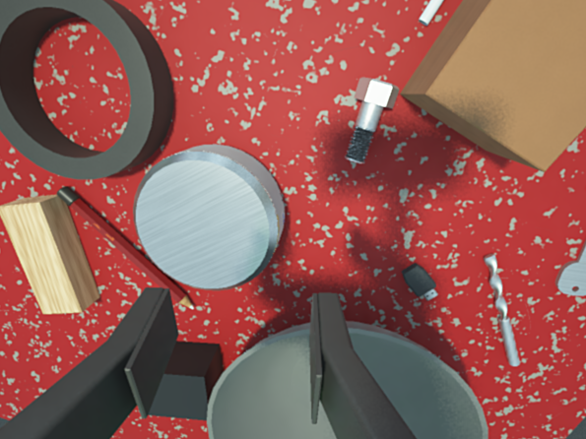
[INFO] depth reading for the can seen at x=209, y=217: 187 millimeters
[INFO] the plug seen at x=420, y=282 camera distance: 216 millimeters
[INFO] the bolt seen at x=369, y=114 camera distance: 177 millimeters
